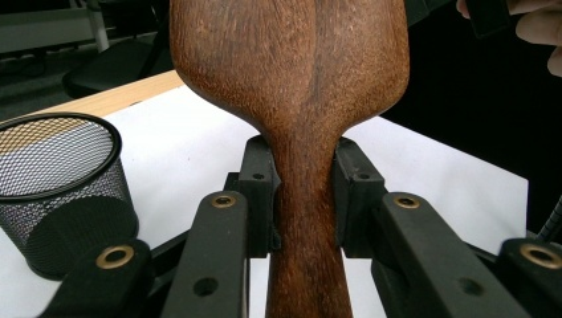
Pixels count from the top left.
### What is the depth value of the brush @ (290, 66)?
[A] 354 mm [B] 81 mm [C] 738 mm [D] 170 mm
[B] 81 mm

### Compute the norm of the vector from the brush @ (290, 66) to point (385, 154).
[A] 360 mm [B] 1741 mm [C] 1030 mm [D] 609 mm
[A] 360 mm

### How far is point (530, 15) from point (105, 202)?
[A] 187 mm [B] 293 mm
[B] 293 mm

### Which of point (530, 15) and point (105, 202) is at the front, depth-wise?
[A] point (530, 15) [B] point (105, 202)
[A] point (530, 15)

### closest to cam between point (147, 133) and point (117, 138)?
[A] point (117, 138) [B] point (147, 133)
[A] point (117, 138)

